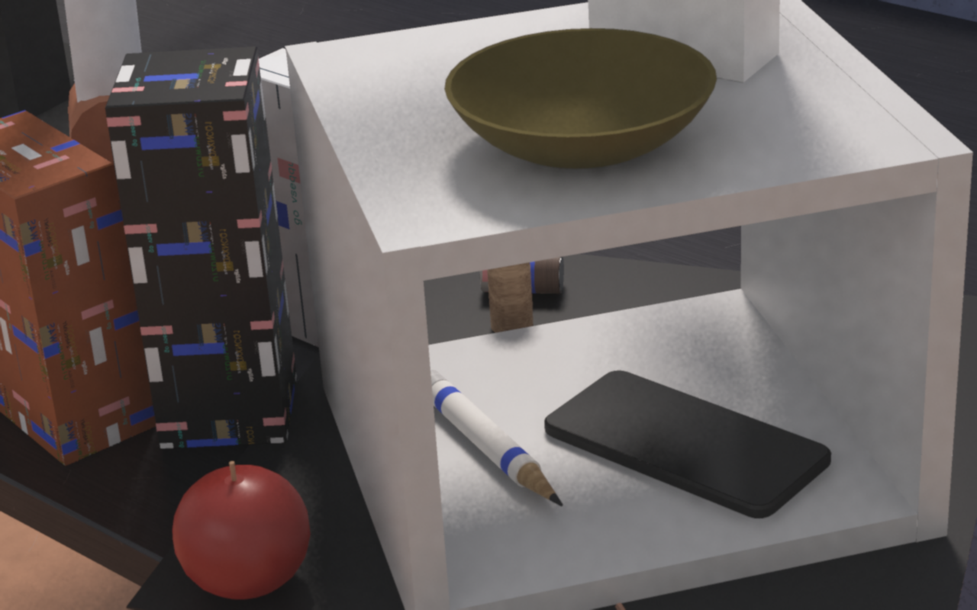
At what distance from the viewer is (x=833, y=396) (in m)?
1.12

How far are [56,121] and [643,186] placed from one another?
0.73 meters

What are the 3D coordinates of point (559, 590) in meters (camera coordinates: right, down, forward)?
(0.034, 0.139, 0.994)

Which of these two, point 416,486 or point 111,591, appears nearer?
point 416,486

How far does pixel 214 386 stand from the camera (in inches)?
44.54

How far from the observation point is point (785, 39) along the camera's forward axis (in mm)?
1064

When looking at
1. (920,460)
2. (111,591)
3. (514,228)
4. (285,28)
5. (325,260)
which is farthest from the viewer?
(111,591)

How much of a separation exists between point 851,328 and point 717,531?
0.445 feet

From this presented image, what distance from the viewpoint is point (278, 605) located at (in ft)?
3.35

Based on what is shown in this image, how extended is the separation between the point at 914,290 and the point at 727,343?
0.21 metres

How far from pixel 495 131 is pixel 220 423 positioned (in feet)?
1.02

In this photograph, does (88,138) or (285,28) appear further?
(285,28)

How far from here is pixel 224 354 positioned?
1.12 meters

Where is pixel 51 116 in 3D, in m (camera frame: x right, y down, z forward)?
(-0.330, -0.143, 1.547)

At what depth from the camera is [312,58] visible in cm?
107.6

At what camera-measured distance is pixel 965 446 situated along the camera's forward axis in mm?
1110

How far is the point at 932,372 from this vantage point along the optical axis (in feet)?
3.24
